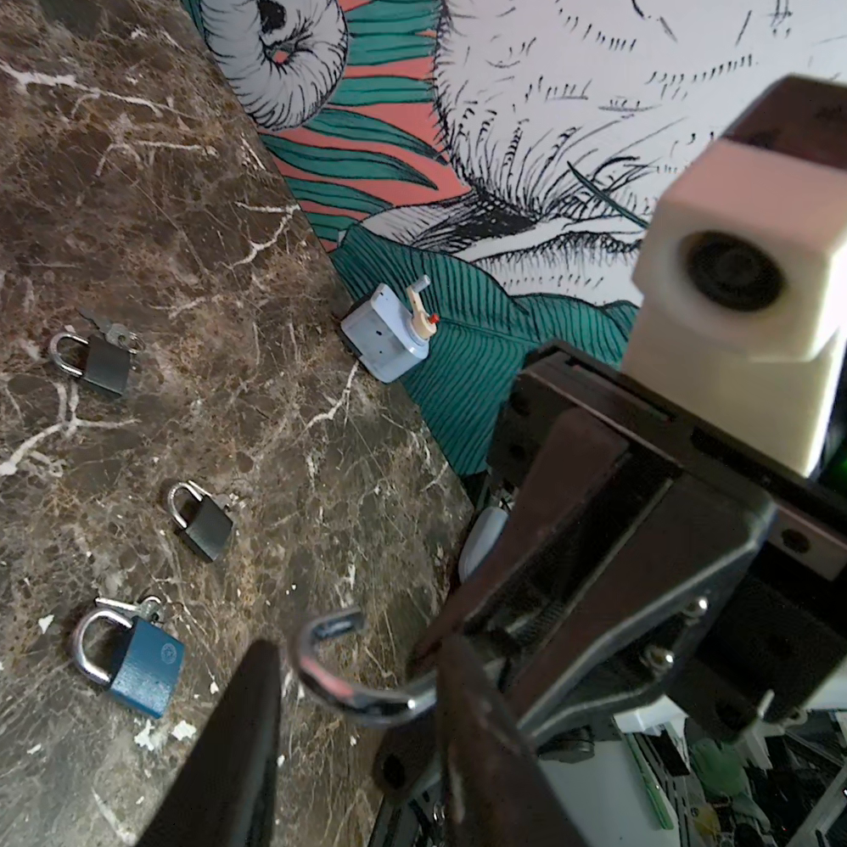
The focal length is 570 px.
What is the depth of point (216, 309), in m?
0.492
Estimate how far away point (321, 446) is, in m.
0.525
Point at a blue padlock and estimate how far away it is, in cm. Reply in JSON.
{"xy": [149, 652], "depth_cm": 31.2}
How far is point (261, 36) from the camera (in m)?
0.714
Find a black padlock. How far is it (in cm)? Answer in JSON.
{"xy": [206, 529], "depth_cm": 37.8}
